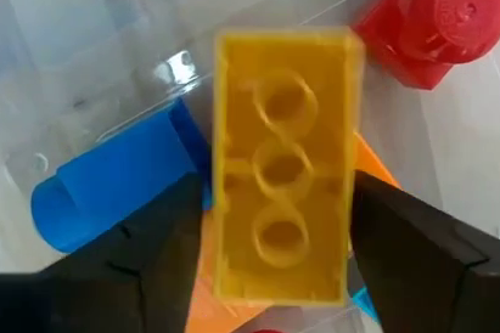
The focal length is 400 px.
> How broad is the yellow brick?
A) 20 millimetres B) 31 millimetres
B
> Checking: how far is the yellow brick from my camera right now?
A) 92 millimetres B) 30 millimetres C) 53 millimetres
A
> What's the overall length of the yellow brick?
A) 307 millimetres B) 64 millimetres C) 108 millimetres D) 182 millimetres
B
